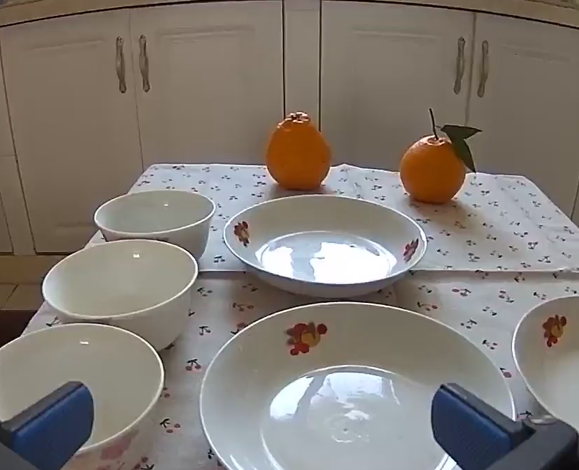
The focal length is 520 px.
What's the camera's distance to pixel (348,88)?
123.1 centimeters

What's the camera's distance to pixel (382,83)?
122.5 centimeters

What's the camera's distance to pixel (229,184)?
65.9 centimeters

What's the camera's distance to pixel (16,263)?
143.6 centimeters

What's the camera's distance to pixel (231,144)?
129.3 centimeters

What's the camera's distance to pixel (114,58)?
118.8 centimeters

